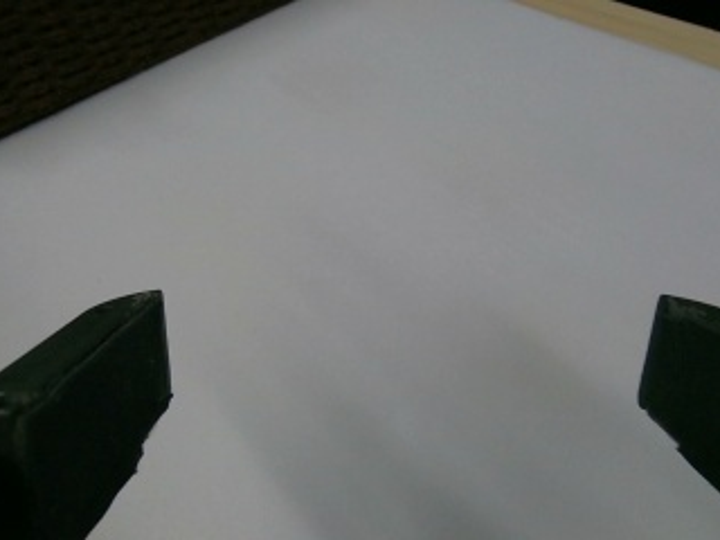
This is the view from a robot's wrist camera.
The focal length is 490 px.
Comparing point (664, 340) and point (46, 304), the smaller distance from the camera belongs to point (664, 340).
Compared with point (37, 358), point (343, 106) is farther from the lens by 270 millimetres.
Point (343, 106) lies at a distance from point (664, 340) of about 288 millimetres.
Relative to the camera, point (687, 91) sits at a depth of 323 millimetres.
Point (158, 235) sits 271 millimetres from the camera.
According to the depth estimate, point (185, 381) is 215 millimetres from the camera.
